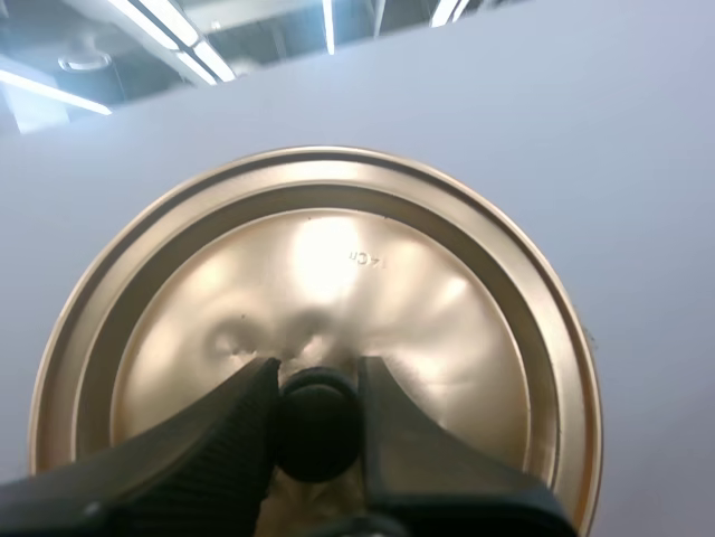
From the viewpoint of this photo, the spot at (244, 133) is 0.429 m away.
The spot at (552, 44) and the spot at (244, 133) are 0.312 m apart.
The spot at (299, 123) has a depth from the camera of 0.427 m.
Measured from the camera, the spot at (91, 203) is 0.445 m away.
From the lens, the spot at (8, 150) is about 0.439 m away.
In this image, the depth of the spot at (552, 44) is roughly 0.415 m.
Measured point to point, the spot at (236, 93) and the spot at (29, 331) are 0.341 m apart.
